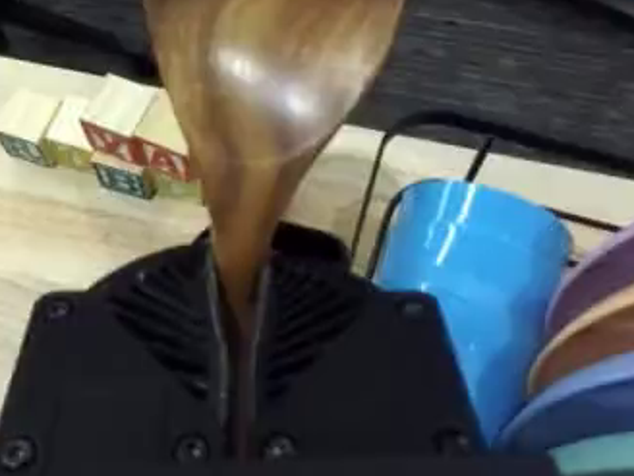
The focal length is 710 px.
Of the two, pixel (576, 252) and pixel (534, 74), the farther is pixel (534, 74).
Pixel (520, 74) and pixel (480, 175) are 1.193 m apart.
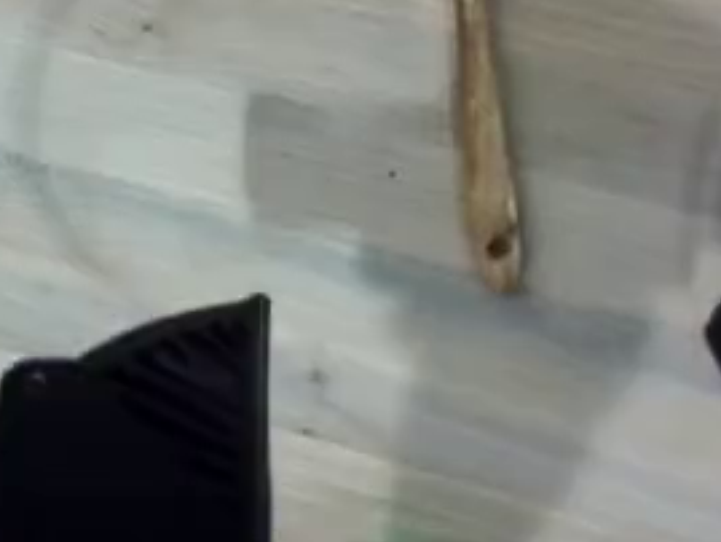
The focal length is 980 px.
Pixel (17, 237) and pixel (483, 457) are 0.222 m apart.
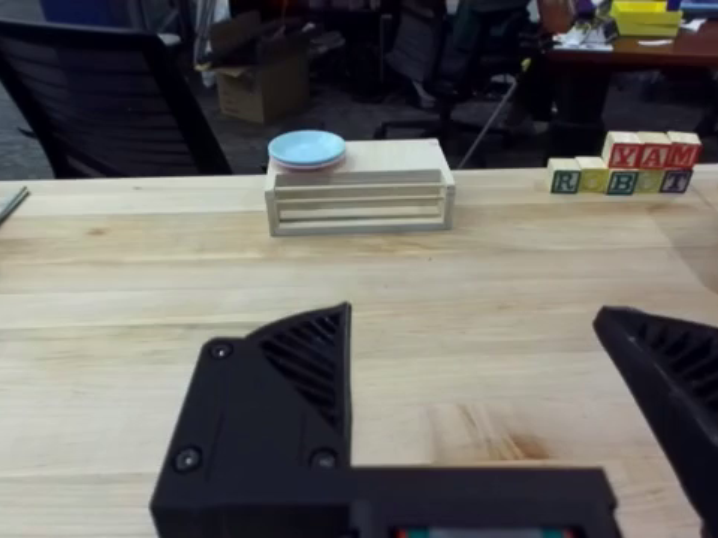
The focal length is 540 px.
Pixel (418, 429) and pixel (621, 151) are 0.405 m apart.
